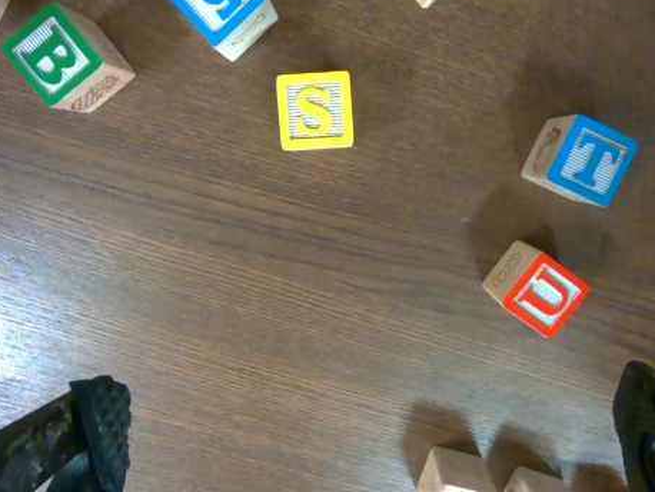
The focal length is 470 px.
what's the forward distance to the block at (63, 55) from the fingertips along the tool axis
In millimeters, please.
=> Looks like 127 mm.
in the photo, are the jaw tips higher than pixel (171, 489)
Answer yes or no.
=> Yes.
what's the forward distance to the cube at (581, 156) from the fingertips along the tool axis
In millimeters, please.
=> Looks like 120 mm.
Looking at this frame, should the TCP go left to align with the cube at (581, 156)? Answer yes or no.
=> No
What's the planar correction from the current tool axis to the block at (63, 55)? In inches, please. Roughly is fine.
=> You'd move 5 in left and 2 in up.
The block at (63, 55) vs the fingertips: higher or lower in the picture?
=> In the picture, the block at (63, 55) appears higher than the fingertips.
